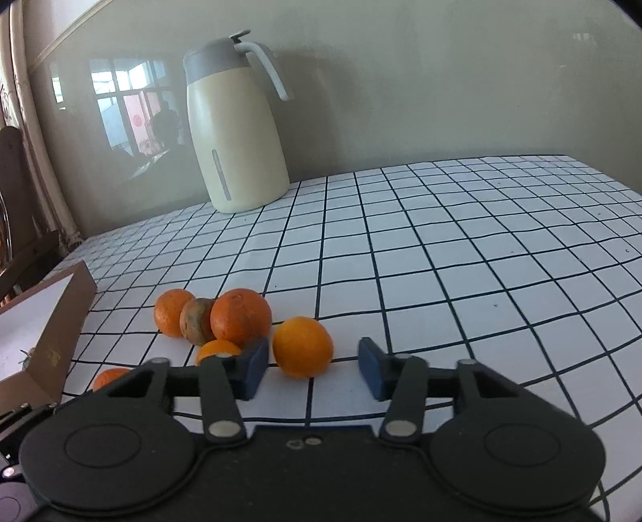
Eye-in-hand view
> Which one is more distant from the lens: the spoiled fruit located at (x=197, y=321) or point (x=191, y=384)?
spoiled fruit located at (x=197, y=321)
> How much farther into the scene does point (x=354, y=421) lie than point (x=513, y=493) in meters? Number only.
0.105
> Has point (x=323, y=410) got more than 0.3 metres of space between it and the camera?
No
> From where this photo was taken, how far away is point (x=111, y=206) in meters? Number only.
0.590
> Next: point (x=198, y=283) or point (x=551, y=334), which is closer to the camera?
point (x=551, y=334)
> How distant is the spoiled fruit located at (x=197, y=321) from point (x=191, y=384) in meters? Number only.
0.116
